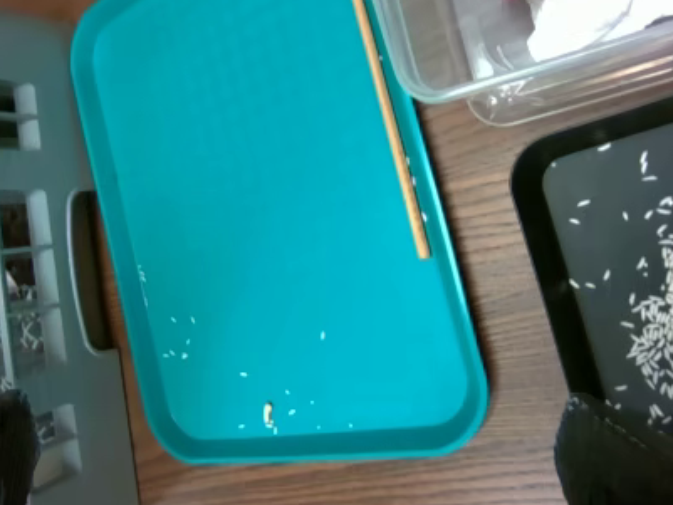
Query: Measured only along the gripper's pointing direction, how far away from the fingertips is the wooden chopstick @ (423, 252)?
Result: Approximately 24.0 centimetres.
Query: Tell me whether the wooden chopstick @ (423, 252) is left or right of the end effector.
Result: Right for the wooden chopstick @ (423, 252).
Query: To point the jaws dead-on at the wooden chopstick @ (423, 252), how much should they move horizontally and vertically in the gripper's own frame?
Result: It's 8.2 centimetres right and 9.2 centimetres down in the gripper's frame.
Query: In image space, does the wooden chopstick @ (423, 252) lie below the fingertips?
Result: No.
